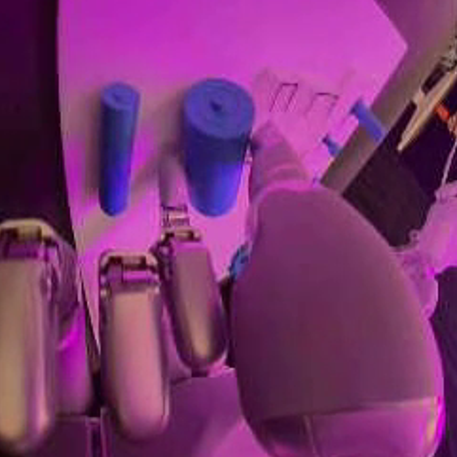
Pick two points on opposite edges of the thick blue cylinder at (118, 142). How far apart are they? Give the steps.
True span ≈ 4.7 cm
Edge pixels: (117, 213), (120, 84)
Span in pixels = √((120 - 117)² + (213 - 84)²) = 129 px
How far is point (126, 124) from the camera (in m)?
0.085
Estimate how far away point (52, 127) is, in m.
0.084
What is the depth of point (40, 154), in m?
0.087
